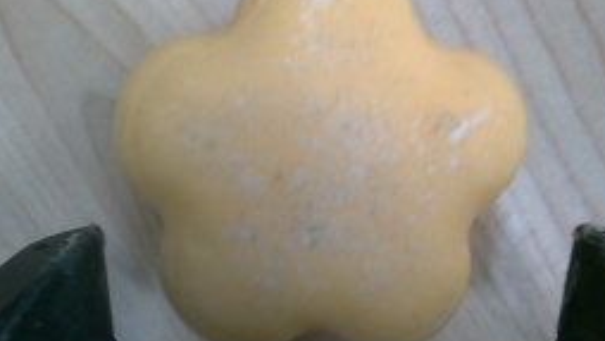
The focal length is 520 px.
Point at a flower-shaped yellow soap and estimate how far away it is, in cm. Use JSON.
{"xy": [322, 132], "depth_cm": 7.3}
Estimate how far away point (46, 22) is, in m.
0.100
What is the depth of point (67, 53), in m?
0.101
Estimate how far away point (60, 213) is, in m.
0.106
